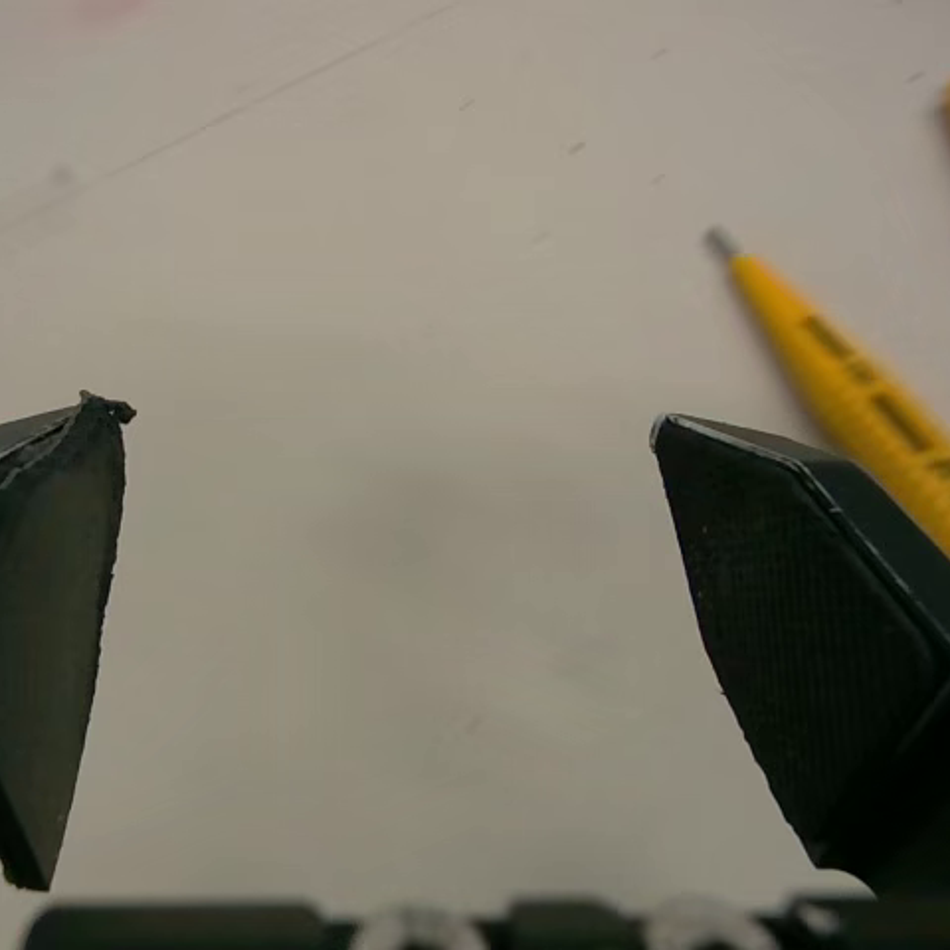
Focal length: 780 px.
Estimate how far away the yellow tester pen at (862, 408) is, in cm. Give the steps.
Actual span ≈ 1.9 cm
Edge pixels: (832, 438), (893, 379)
Span in pixels = √((893 − 832)² + (438 − 379)²) = 85 px
Distance = focal length × actual span ÷ span in pixels = 780 × 1.9 ÷ 85 = 17.4 cm
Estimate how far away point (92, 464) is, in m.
0.085
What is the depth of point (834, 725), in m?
0.066
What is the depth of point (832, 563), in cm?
6.6
